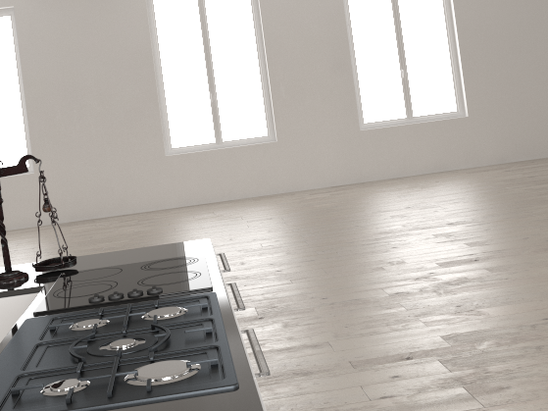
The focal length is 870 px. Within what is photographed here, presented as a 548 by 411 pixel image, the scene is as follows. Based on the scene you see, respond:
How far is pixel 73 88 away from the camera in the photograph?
13304 mm

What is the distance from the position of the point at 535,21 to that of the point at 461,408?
11429 mm

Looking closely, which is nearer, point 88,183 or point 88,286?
point 88,286

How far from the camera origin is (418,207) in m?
10.3

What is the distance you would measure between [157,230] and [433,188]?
3.77 meters

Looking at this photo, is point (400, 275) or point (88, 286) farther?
point (400, 275)

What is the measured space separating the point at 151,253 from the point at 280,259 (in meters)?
4.71

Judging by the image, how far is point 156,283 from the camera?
264cm

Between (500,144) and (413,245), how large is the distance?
6.92m

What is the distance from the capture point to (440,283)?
624 cm

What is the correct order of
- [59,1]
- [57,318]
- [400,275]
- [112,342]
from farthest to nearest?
[59,1], [400,275], [57,318], [112,342]

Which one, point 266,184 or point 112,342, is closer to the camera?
point 112,342

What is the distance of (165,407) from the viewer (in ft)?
5.06

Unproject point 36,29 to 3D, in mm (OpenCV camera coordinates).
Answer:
(-3700, -2720, 13151)

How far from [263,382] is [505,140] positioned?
10546 mm

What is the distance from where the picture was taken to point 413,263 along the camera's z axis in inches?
278

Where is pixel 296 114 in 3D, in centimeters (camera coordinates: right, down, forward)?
(36, -145, 1376)

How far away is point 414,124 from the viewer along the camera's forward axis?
1399 centimetres

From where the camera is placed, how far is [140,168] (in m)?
13.6

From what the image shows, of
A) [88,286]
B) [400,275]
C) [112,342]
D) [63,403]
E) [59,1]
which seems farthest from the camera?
[59,1]

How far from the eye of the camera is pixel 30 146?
44.2 feet

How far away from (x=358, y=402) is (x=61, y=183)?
1013 centimetres

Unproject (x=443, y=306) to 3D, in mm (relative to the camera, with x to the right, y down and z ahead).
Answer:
(1059, 621, 5609)
